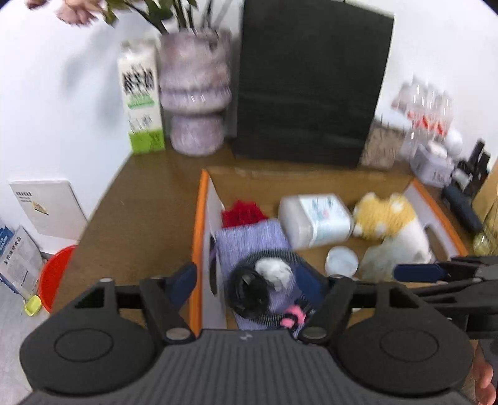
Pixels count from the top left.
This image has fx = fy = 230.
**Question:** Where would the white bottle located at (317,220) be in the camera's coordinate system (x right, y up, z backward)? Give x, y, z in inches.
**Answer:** (3.3, -0.5, -10.6)

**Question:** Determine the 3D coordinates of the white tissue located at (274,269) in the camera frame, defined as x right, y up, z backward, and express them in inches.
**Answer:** (1.1, -2.6, -9.5)

